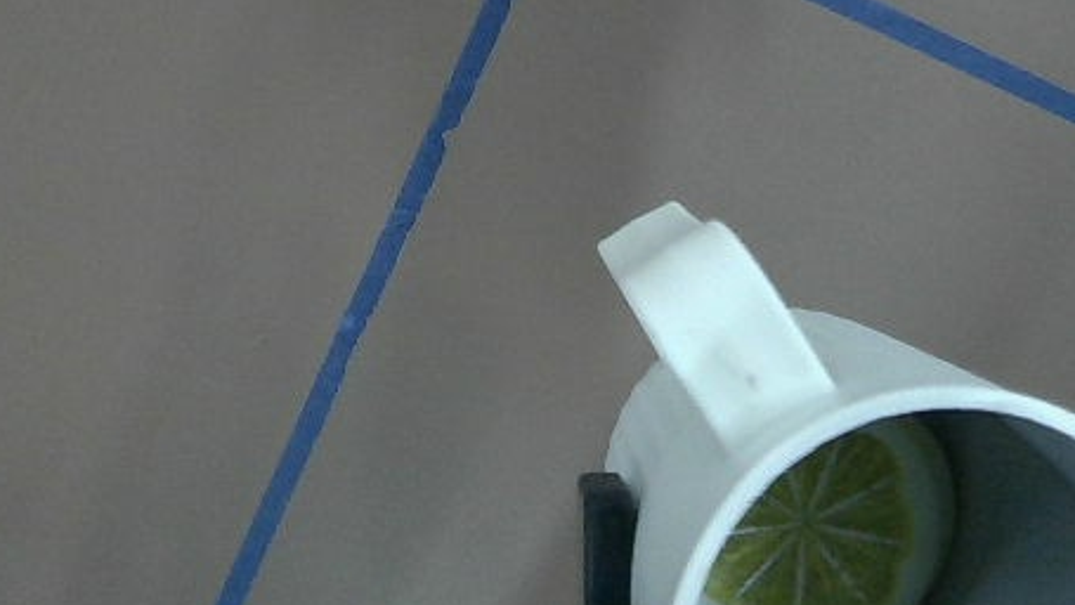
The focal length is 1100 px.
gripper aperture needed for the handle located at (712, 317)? It's about 2.2 centimetres across.
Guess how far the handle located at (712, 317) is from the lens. Somewhere near 18.2 centimetres.
